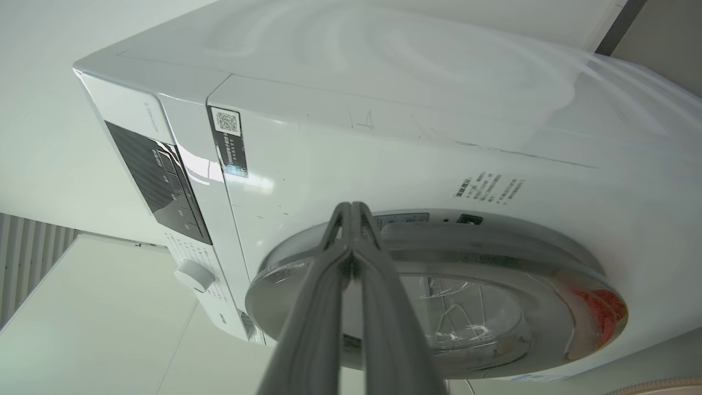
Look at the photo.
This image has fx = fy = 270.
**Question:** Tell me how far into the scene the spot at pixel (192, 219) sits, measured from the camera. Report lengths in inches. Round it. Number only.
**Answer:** 12

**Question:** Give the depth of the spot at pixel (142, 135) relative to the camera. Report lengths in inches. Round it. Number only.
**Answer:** 10

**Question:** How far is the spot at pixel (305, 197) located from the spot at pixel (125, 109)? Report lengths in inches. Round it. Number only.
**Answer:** 7

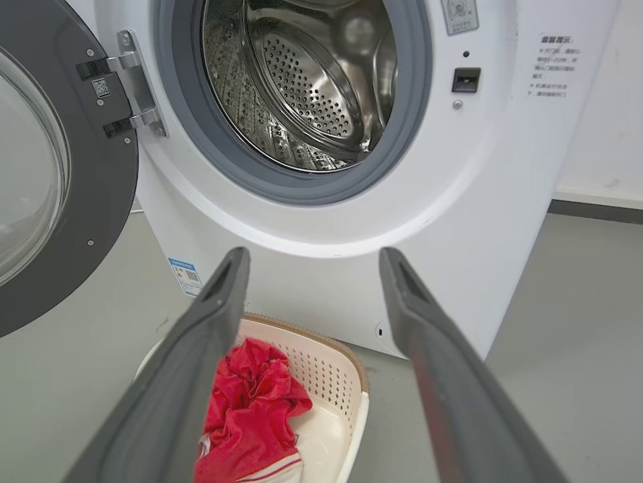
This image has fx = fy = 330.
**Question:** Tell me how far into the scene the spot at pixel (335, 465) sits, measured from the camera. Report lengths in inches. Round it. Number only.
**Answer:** 19

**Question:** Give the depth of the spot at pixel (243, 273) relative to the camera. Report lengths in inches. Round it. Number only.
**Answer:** 4

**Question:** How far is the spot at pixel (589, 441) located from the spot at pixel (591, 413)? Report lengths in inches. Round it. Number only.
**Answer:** 2

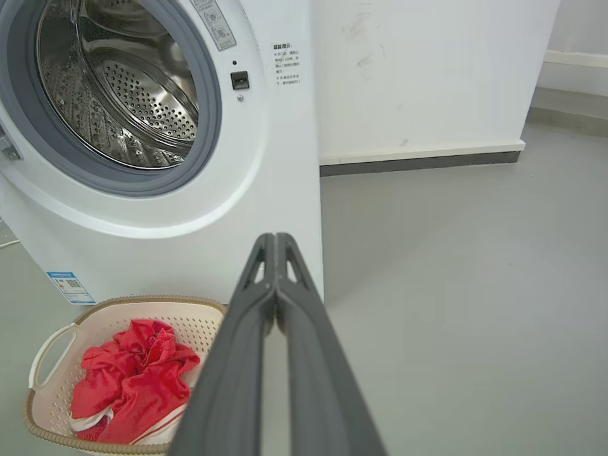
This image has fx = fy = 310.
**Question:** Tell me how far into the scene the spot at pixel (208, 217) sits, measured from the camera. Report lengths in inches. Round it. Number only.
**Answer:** 21

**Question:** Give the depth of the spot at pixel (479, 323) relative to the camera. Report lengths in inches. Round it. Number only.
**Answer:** 26

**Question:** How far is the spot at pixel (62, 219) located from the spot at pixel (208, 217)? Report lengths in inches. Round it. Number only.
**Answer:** 11

